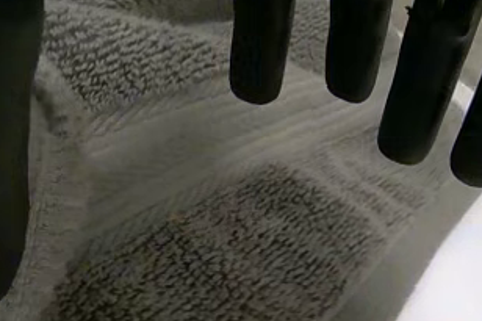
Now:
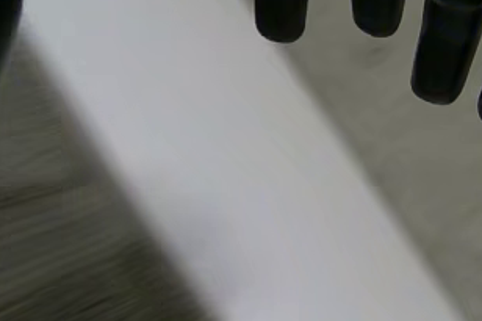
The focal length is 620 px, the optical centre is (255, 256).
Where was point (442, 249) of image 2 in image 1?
out of view
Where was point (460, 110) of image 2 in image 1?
out of view
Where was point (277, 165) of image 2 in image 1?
out of view
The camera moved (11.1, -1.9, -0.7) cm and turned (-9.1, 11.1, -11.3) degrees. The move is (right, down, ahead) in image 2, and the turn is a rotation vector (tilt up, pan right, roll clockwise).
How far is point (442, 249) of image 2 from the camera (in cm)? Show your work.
In image 1: out of view, so can't triangulate
Depth by eye ≈ 61.3 cm
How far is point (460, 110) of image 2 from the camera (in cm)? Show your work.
In image 1: out of view, so can't triangulate
Depth by eye ≈ 56.3 cm
